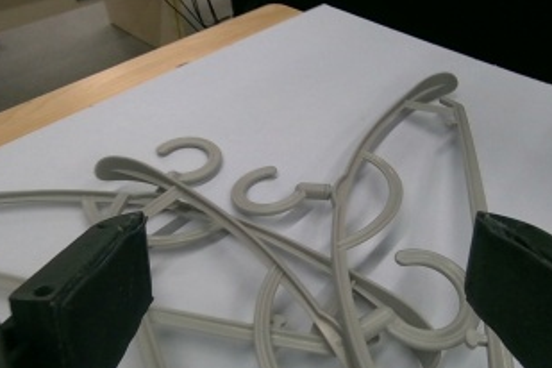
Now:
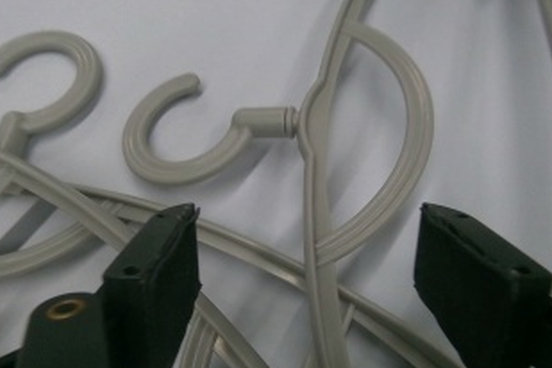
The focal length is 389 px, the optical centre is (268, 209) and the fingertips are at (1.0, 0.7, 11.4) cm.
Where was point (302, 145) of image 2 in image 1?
[333, 201]
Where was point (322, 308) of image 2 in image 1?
[341, 280]
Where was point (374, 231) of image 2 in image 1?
[370, 251]
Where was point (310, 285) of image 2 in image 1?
[334, 270]
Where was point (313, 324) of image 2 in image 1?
[336, 288]
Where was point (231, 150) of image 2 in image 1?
[294, 201]
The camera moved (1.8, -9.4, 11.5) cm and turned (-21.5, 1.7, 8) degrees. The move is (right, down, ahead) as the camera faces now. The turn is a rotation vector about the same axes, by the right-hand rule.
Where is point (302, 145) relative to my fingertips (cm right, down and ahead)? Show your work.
Match in image 1: (333, 201)
Lens distortion: small
Without the rotation = (333, 201) rotated by (21.5, -1.7, -8) degrees = (314, 38)
Disparity in y = 38 - 145 = -107 px
Pixels from centre = 38 - 209 = -171 px
Depth = (focal length * move down - pixels from centre * move ahead) / disparity = (389 * (-9.4) - (-171) * 11.5) / (-107) = (-3656.6 - (-1966.5)) / (-107) = -1690.1 / (-107) = 15.8 cm
Right of the camera = (x - centre x) * depth / focal length = (302 - 268) * 15.8 / 389 = 1.4 cm
Down from the camera = (y - centre y) * depth / focal length = (145 - 209) * 15.8 / 389 = -2.6 cm
Offset = (right, down, depth) - fingertips = (1.4, -2.6, 15.8) - (1.0, 0.7, 11.4) = (0.4, -3.3, 4.4) cm
Would the fingertips close on that exact spot? no
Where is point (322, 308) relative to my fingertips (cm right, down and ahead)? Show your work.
Match in image 1: (341, 280)
Lens distortion: small
Without the rotation = (341, 280) rotated by (21.5, -1.7, -8) degrees = (328, 123)
Disparity in y = 123 - 308 = -185 px
Pixels from centre = 123 - 209 = -86 px
Depth = (focal length * move down - pixels from centre * move ahead) / disparity = (389 * (-9.4) - (-86) * 11.5) / (-185) = (-3656.6 - (-989)) / (-185) = -2667.6 / (-185) = 14.4 cm
Right of the camera = (x - centre x) * depth / focal length = (322 - 268) * 14.4 / 389 = 2.0 cm
Down from the camera = (y - centre y) * depth / focal length = (308 - 209) * 14.4 / 389 = 3.7 cm
Offset = (right, down, depth) - fingertips = (2.0, 3.7, 14.4) - (1.0, 0.7, 11.4) = (1.0, 3.0, 3.0) cm
Would the fingertips close on that exact spot? no
